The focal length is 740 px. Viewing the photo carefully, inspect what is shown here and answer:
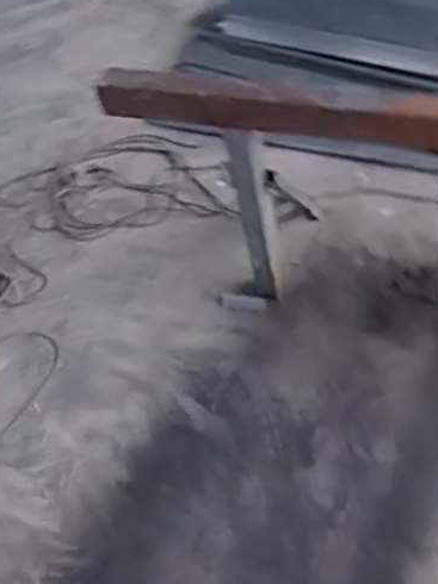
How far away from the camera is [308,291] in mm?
2153

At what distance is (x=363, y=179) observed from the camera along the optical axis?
218.4 centimetres

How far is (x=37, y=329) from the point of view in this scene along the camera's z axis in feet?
7.051

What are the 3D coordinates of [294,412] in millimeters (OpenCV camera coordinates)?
(188, 304, 1817)

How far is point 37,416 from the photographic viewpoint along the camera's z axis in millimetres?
1930

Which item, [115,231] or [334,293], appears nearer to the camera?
[334,293]

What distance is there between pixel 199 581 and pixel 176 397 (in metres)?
0.522

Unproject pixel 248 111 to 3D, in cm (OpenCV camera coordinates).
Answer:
(6.8, -38.6, 161.9)

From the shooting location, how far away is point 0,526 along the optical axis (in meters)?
1.689

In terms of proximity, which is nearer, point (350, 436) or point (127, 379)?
point (350, 436)

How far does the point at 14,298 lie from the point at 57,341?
229 millimetres

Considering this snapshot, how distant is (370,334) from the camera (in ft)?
6.527

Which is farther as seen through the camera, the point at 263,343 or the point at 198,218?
the point at 198,218

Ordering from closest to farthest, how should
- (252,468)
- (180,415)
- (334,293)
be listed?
(252,468)
(180,415)
(334,293)

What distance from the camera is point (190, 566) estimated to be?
1545 mm

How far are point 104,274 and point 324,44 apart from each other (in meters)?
1.187

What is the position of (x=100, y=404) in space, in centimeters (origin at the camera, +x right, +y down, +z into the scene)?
(-30.0, 29.3, 193.2)

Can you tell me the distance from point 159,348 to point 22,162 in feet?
3.714

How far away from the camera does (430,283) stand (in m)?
2.000

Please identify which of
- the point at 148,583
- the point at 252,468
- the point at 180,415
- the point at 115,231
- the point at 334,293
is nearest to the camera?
the point at 148,583

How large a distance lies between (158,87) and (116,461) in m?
0.882

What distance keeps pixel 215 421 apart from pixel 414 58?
1.481 m

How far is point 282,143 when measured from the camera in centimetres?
213.5
